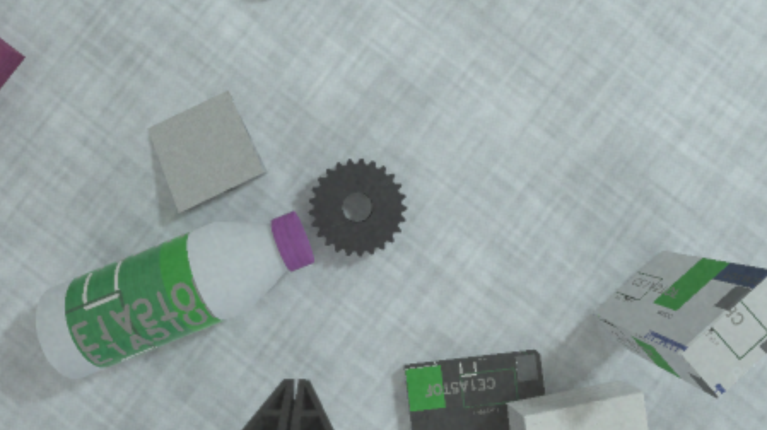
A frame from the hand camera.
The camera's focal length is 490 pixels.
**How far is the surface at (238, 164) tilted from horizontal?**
~15°

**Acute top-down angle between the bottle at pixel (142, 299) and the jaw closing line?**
~23°

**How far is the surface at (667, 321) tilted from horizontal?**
~90°

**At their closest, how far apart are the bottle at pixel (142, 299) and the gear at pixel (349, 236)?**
~0.2 inches

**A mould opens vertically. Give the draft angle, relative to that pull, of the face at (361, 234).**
~90°

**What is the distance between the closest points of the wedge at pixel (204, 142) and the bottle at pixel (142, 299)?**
~0.5 inches

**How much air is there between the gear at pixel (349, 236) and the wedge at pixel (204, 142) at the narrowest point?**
~1.1 inches

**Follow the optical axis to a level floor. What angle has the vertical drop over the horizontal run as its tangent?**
~85°

